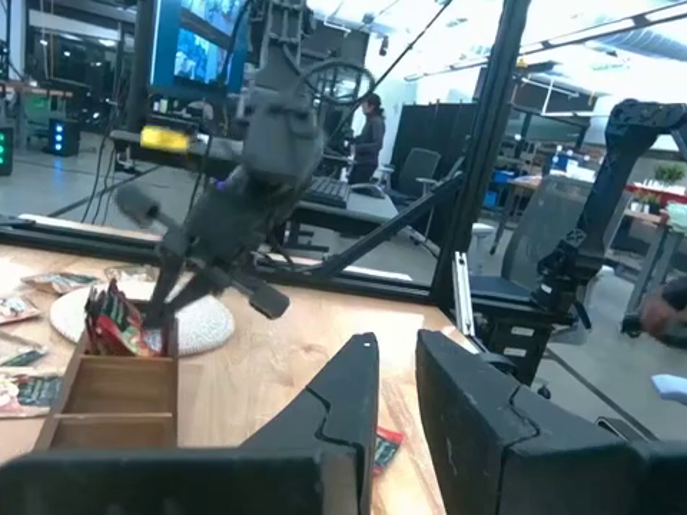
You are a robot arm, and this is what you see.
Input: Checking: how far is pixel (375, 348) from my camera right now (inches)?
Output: 3.6in
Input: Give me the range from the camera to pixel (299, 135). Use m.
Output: 0.378m
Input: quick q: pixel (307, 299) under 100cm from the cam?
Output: yes
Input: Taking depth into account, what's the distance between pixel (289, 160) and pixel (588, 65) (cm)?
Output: 512.7cm
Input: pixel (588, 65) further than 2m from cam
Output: yes
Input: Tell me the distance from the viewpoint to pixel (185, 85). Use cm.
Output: 129.8cm
